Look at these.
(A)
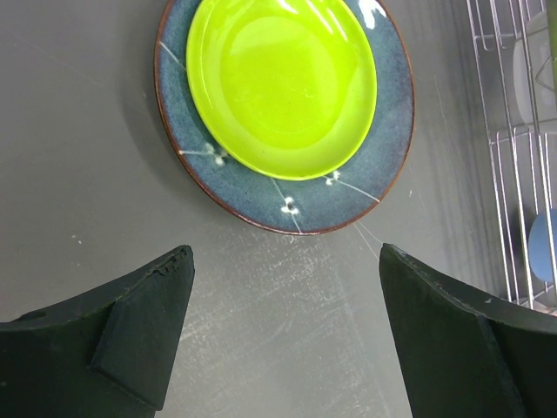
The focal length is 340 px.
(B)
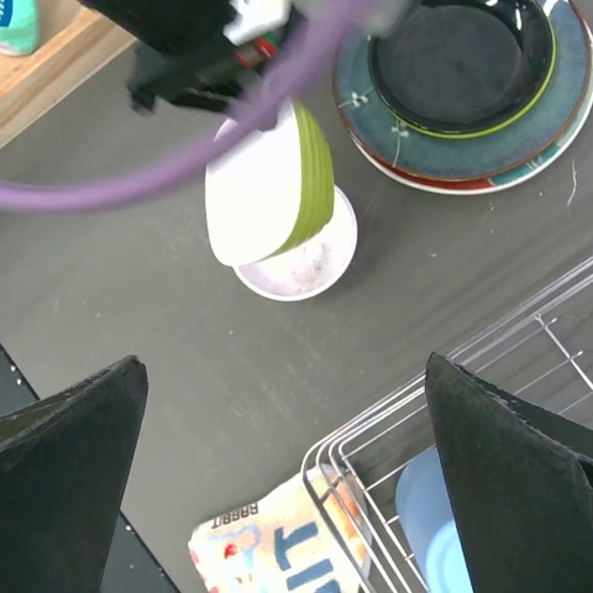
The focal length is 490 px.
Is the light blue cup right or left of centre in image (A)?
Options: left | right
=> right
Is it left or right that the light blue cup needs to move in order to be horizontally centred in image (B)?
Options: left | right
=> left
